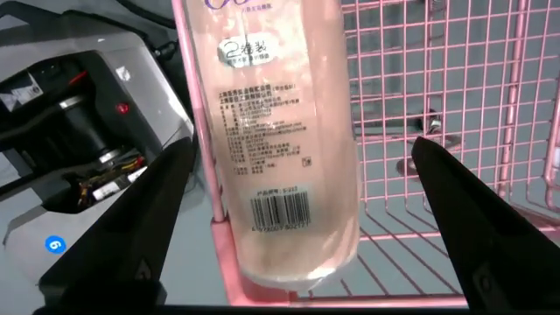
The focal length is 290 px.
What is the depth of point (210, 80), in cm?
13.8
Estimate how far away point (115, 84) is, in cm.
60.4
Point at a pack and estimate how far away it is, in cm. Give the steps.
Location: (271, 175)
Edges: (214, 150), (351, 124)
Size in pixels = sqrt((351 - 214)^2 + (150 - 124)^2) = 139 px
True size ≈ 7.6 cm
Distance from the camera = focal length * true size / size in pixels = 290 * 7.6 / 139 = 15.9 cm
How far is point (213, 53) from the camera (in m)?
0.133
